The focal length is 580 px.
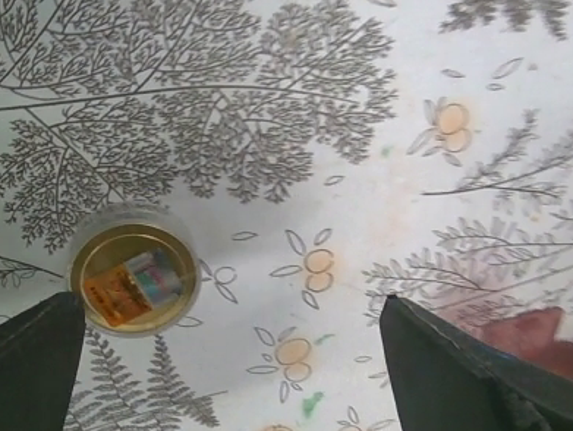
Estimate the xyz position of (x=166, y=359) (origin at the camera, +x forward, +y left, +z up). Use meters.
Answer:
(0.193, 0.041, -0.049)

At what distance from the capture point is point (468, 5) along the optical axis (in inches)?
6.72

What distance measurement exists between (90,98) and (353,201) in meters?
0.086

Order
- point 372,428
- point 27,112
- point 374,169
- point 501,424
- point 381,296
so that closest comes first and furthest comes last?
1. point 501,424
2. point 27,112
3. point 374,169
4. point 381,296
5. point 372,428

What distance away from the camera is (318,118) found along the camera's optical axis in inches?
6.78

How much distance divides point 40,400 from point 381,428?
15.6cm

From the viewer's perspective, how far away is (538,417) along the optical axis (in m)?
0.076

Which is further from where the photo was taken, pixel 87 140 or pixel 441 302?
pixel 441 302

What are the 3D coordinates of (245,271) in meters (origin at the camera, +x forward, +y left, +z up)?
(0.187, 0.014, -0.018)

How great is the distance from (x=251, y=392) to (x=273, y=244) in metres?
0.060

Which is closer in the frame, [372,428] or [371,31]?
[371,31]

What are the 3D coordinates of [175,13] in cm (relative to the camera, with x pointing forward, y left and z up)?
(15.0, 2.9, 5.3)

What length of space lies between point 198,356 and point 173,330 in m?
0.014

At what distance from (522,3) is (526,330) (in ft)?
0.327

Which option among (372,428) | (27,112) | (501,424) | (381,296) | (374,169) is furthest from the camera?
(372,428)

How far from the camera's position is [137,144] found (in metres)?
0.161

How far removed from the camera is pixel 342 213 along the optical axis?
187 millimetres

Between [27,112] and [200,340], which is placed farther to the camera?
[200,340]

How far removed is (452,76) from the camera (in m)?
0.178

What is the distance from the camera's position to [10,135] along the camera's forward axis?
151 mm

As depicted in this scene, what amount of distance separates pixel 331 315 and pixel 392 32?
9.5cm

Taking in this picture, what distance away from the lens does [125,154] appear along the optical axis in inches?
6.34

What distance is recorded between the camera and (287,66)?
0.164m
